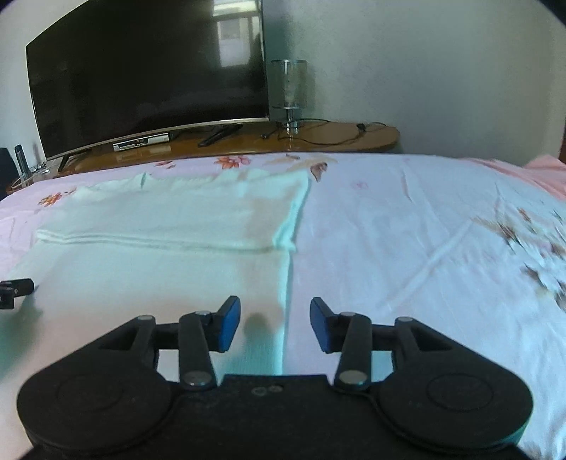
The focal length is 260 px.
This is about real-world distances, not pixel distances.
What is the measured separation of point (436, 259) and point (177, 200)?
30.1cm

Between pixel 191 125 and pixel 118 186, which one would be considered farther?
pixel 191 125

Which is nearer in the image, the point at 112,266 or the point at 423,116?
the point at 112,266

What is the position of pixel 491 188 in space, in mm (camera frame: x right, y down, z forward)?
(349, -88, 325)

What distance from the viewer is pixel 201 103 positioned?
0.76m

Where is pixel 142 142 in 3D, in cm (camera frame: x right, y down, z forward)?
(-52.3, -38.0, 86.1)

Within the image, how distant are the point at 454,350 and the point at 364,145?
76.8 cm

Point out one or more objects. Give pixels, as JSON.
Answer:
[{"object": "glass lamp", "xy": [290, 88]}, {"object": "pink cloth", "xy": [545, 170]}]

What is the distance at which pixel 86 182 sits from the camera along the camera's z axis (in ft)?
1.38

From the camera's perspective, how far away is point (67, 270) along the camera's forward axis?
213 millimetres

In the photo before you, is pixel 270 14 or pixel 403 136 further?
pixel 403 136

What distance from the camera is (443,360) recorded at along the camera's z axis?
0.06 m

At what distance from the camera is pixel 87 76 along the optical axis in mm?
668

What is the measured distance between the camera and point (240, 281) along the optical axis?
20.2 cm

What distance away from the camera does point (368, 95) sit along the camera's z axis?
89.7 centimetres

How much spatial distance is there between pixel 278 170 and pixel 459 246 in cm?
26.5

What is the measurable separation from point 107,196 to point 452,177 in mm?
555

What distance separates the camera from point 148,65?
2.210 ft
